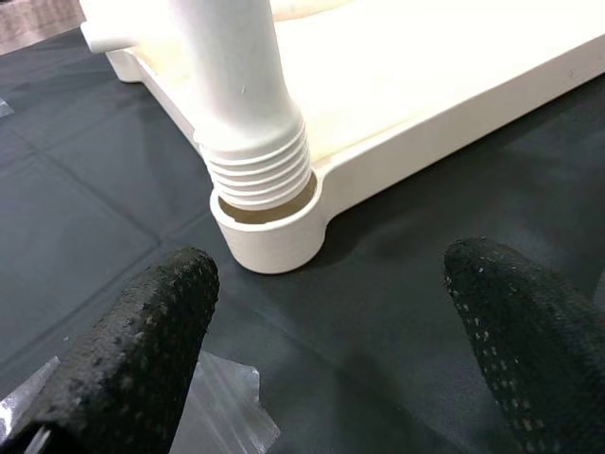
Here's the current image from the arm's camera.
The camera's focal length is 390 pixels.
Operator: Point (x=26, y=290): more than 400 millimeters from the lens or not? Return JSON.
Robot: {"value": false}
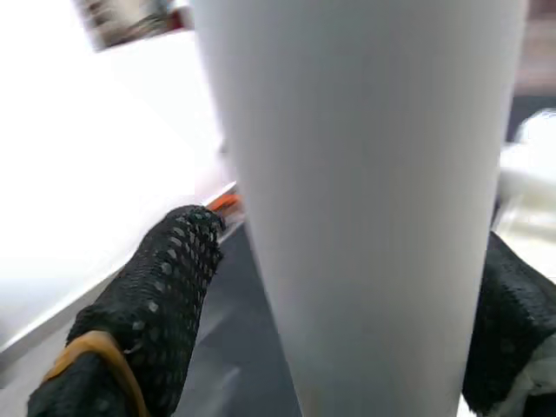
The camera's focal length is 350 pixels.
Operator: Point (x=448, y=221): more than 80 millimeters from the lens or not? Return JSON.
Robot: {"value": false}
